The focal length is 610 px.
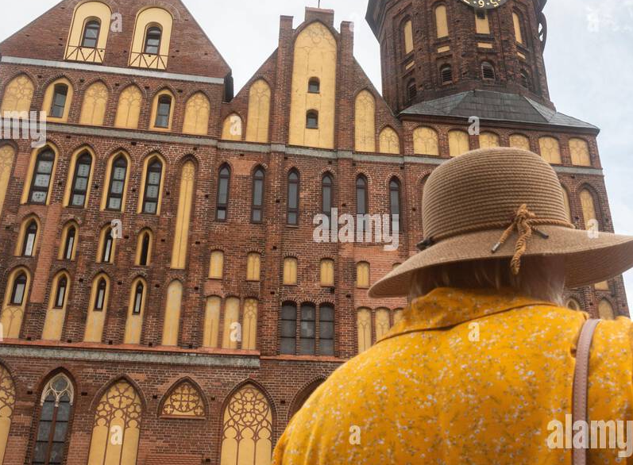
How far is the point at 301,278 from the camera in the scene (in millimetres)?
16969

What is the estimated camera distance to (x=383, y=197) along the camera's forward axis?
1840 centimetres

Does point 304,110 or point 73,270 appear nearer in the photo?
point 73,270

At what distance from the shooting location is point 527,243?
5.54ft

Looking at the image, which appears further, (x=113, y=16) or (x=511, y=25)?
(x=511, y=25)

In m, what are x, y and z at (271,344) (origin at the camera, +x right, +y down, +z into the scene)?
(-1.16, 2.92, 15.80)

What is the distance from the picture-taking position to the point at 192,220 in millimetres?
17352

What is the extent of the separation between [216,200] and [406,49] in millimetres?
12422

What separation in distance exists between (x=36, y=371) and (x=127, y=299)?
2667 mm

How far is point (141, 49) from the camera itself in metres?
19.7

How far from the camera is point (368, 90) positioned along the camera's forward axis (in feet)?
66.8

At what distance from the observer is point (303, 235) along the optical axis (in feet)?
57.8

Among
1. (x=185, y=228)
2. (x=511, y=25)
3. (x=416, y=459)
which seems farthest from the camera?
(x=511, y=25)

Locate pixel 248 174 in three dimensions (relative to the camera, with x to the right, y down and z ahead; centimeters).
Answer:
(-199, -168, 1831)

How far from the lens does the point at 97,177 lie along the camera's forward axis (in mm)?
17529

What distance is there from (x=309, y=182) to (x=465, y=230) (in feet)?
54.6

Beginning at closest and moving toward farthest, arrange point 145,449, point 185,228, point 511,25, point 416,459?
point 416,459
point 145,449
point 185,228
point 511,25

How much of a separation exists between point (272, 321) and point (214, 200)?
4.09m

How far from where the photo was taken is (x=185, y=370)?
15144 mm

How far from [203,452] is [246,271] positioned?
193 inches

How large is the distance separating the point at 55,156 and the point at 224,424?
896cm

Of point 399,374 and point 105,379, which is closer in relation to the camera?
point 399,374

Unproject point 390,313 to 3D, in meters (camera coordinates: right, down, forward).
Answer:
(2.05, 2.25, 16.66)
